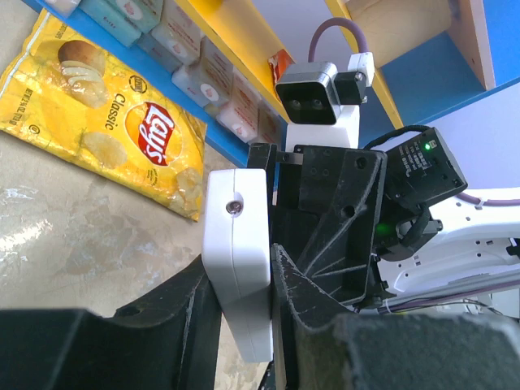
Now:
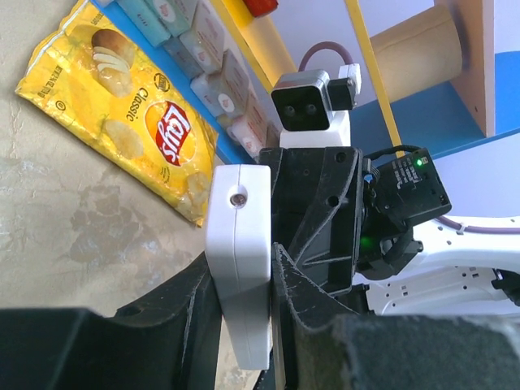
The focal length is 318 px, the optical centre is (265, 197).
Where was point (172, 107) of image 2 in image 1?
[153, 107]
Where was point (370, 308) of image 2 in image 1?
[382, 279]
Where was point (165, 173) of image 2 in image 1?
[152, 175]
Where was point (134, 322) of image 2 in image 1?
on the gripper
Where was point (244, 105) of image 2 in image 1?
[229, 91]
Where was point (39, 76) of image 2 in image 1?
[9, 104]
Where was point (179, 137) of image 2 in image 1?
[164, 136]
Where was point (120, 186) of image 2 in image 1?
[109, 195]
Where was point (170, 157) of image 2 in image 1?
[155, 158]
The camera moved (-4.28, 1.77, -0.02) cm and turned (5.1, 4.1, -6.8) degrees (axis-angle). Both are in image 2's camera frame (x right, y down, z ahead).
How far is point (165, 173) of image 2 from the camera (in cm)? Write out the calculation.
Same point in image 1: (152, 175)
Lens distortion: small
With the camera's turn undone = (152, 175) rotated by (-5.1, -4.1, 6.8) degrees = (128, 188)
Shift in x = 128 - 165 = -37 px
Pixels from centre = 128 - 265 = -137 px
Depth = (focal length · move right - pixels from centre · move ahead) / shift = (318 · (-4.28) - (-137) · (-0.02)) / (-37) = (-1361.04 - 2.74) / (-37) = -1363.78 / (-37) = 36.9 cm
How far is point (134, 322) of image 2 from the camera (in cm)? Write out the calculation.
Same point in image 1: it moves with the camera, so can't triangulate
Depth by eye ≈ 6.2 cm
